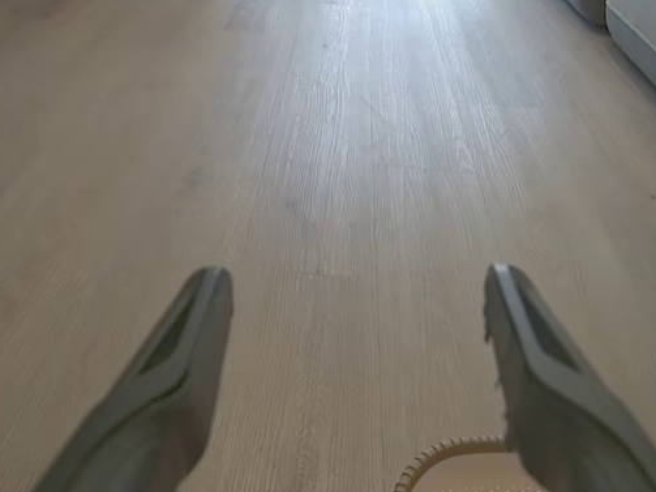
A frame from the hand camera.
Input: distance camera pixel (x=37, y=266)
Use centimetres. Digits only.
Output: 86.6
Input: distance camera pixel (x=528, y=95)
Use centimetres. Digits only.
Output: 144.5
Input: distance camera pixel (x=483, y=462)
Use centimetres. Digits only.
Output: 46.8
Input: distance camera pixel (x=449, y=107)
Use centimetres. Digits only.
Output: 136.6
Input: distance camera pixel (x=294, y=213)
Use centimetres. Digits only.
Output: 99.9
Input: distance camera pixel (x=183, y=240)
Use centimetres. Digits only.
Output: 92.8
